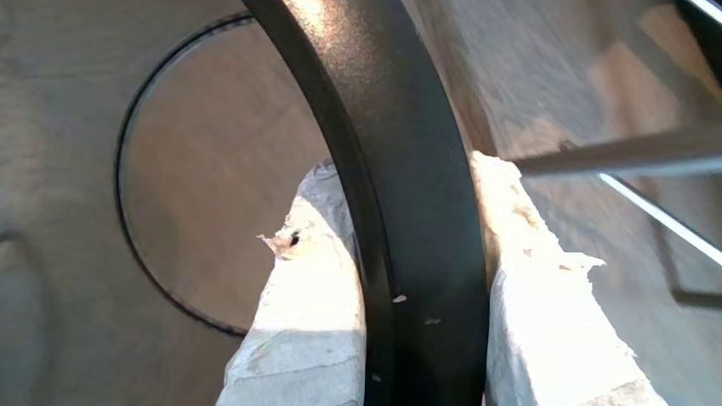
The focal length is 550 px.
Query: Estimate the distance from the camera to the spot at column 270, row 205. Give it in metres. Digits only.
Result: 0.692
Query: Let me know the depth of the spot at column 264, row 117. Give it in metres. Digits only.
Result: 0.704
Query: what is distance of the spot at column 238, row 104 to the camera
Give it in metres. Digits only.
Result: 0.693
Query: depth from camera for the spot at column 214, row 263
Give it in metres. Digits only.
Result: 0.655
Query: quick q: the spot at column 276, row 206 under 0.3m from the cam? (yes/no)
Result: no
Query: Give me the range from the camera to the spot at column 93, row 319. Give it in metres. Digits only.
Result: 0.599
Query: The spot at column 240, row 43 is how far from the camera, in metres? Digits only.
Result: 0.710
